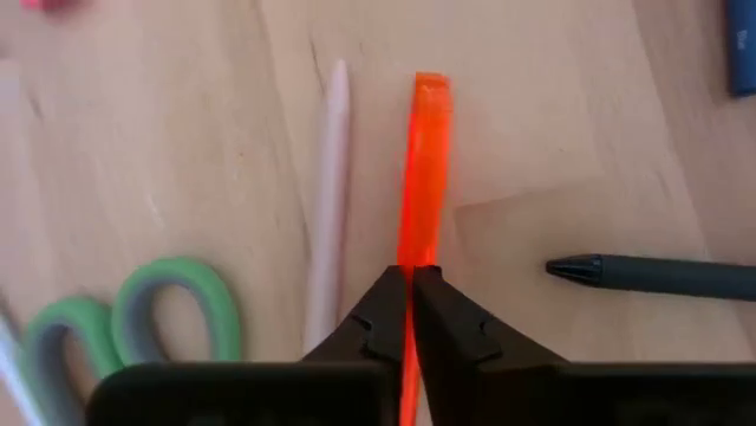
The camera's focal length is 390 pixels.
Along the approach axis, how far is the orange pen located at (422, 166) ahead of the jaws? Answer in centimetres.
=> approximately 1.4 centimeters
how far is the orange pen located at (422, 166) off the gripper line vertically in the hand cam
Answer in centimetres.
=> up by 3.0 centimeters
For the TCP to reach the black pen located at (656, 276), what translation is needed in the TCP frame? Answer in centimetres.
=> right by 7.0 centimeters, up by 0.2 centimeters and forward by 0.0 centimeters
From the hand camera, give the pale pink stick located at (327, 202)'s vertical offset from the gripper centerline. Answer in centimetres.
=> up by 1.6 centimeters
Compared with the jaws, is the pale pink stick located at (327, 202) on the left or the right?
=> left
